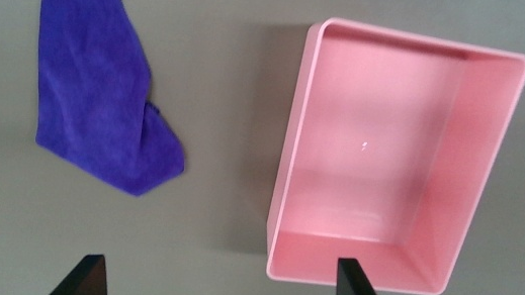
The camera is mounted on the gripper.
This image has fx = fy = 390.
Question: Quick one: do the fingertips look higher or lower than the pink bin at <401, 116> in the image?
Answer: lower

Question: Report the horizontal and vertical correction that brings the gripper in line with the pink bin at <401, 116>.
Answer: right by 21.8 cm and up by 2.5 cm

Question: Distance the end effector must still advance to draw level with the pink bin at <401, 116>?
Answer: approx. 37.0 cm

